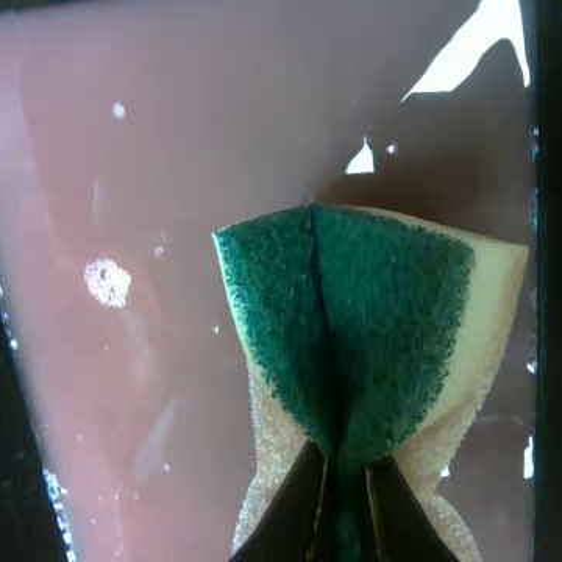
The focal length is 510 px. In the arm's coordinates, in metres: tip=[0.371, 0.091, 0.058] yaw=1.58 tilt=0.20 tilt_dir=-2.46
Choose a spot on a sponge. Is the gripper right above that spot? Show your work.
Sponge: at (373, 291)
Spot straight below the gripper: (342, 464)
Gap right in the picture: about 0.004 m
Gap up in the picture: about 0.029 m
Picture right, in the arm's axes = (cos(yaw), sin(yaw)) = (cos(1.58), sin(1.58)) = (-0.009, 1.000)
Picture up, in the arm's axes = (-sin(yaw), cos(yaw)) = (-1.000, -0.009)
Move = gap right * picture right + gap up * picture up = 0.004 * (-0.009, 1.000) + 0.029 * (-1.000, -0.009) = (-0.029, 0.004) m
New position = tip + move = (0.371, 0.091) + (-0.029, 0.004) = (0.342, 0.095) m
Length of the move = sqrt((-0.029)^2 + 0.004^2) = 0.029 m
Lined up (within 0.02 m)? 0.029 >= 0.02, so no
